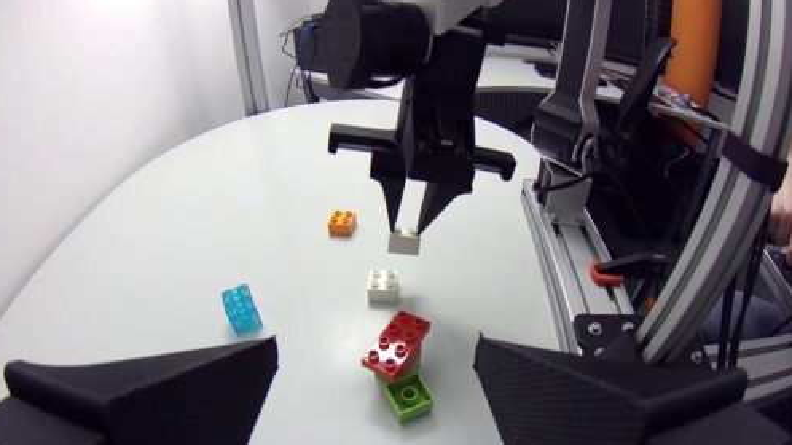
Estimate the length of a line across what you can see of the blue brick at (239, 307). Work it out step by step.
Physical span: about 4.7 cm
Edge pixels: (232, 289), (249, 331)
Apparent span = sqrt((249 - 232)^2 + (331 - 289)^2) = 45 px
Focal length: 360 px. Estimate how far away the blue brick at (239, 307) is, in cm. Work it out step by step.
Distance = focal length * physical span / apparent span = 360 * 4.7 / 45 = 37.6 cm
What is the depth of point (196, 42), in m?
0.928
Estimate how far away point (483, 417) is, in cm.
28.1
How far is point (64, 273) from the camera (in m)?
0.468
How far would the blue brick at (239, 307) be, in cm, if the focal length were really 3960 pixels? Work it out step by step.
Distance = focal length * physical span / apparent span = 3960 * 4.7 / 45 = 413.6 cm
